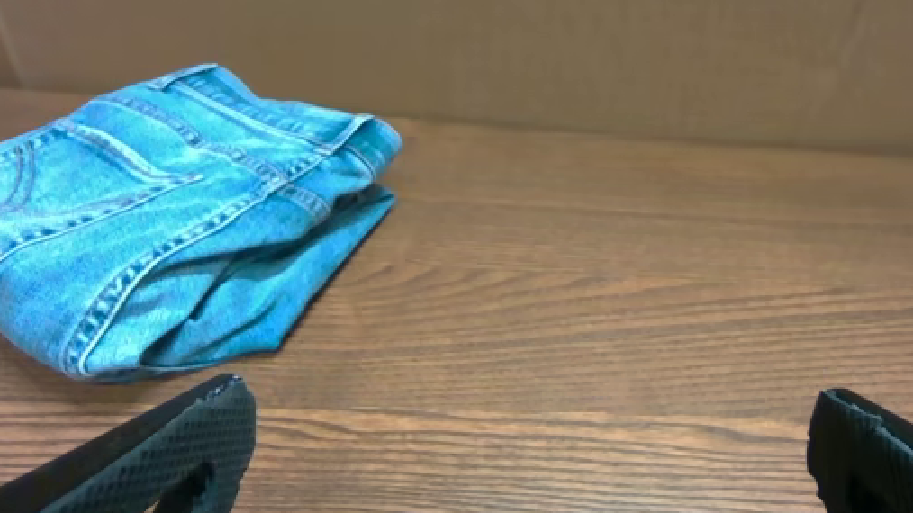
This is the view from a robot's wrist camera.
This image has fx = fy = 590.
### What lateral correction lines the TCP up with the jeans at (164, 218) (inches)? Answer in JSON. Count left as positive.
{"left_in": 7.8}

### What's the distance from the claw tips to the back pocket (inches)? Answer in JSON.
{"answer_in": 15.3}

### how much further forward from fingertips to the jeans
Give it in inches. Answer in JSON.
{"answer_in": 8.0}

